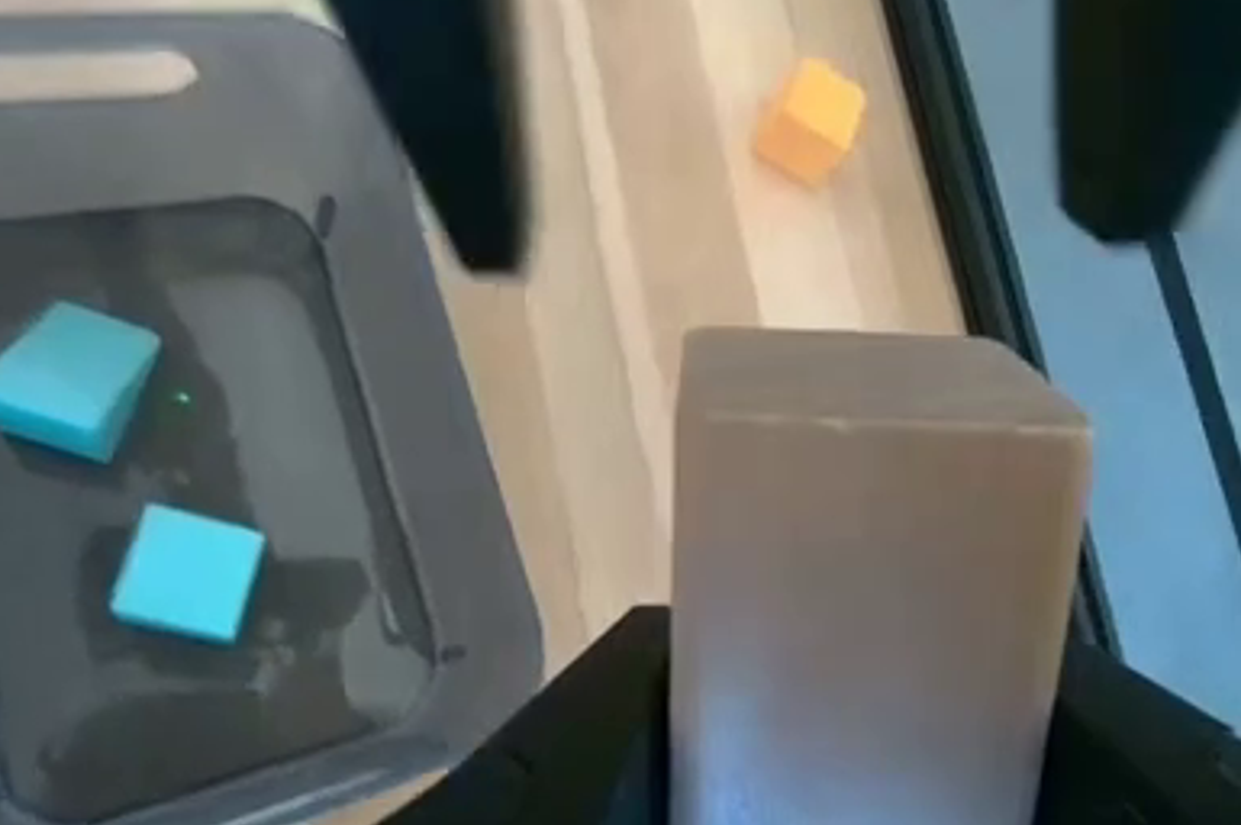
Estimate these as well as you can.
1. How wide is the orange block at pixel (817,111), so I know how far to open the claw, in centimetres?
3.3 cm.
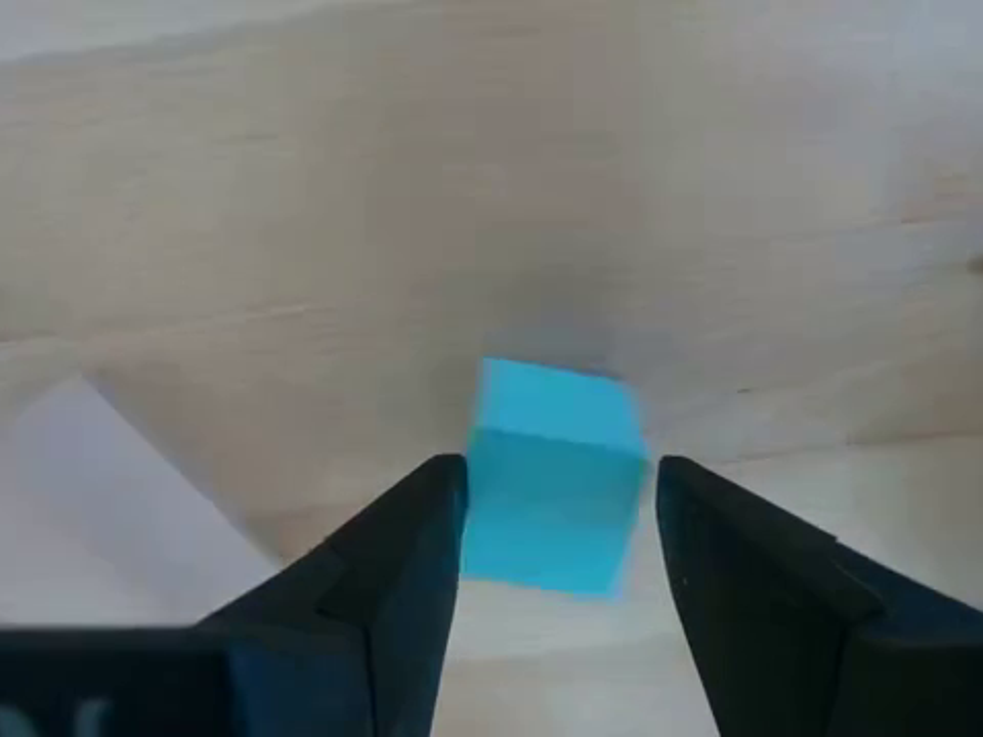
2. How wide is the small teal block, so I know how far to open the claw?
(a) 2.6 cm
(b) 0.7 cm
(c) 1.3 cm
(a) 2.6 cm
